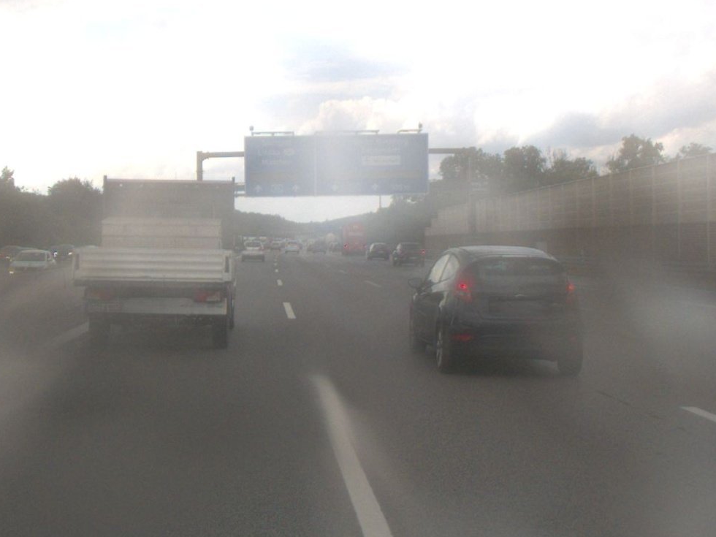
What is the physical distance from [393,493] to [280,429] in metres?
2.50

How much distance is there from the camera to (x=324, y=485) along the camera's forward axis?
7.54m

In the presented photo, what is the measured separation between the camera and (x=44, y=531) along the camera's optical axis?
611 centimetres

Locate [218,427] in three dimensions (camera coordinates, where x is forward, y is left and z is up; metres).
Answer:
(9.87, 1.18, -1.27)

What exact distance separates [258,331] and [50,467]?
39.9ft

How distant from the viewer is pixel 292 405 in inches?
445

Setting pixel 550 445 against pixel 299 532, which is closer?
pixel 299 532

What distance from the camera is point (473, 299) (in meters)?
12.3

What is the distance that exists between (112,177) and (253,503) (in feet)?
33.1

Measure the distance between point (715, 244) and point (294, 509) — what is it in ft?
171

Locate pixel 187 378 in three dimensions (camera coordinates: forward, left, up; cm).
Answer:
(1336, 194, -119)

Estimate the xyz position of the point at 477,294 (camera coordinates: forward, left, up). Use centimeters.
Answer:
(1230, -123, -26)

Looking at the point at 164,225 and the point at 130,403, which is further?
the point at 164,225

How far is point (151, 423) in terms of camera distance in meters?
10.1

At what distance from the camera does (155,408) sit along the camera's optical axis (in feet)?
35.7

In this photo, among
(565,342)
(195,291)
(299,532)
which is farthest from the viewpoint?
(195,291)

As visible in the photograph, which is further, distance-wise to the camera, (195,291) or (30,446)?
(195,291)

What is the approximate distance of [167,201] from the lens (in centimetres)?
1636

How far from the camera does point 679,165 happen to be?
60897mm

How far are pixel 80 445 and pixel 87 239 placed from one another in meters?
6.98

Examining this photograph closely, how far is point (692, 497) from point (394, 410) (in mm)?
3903

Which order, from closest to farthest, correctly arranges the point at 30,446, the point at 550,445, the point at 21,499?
the point at 21,499, the point at 30,446, the point at 550,445

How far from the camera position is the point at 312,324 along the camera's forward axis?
2223cm
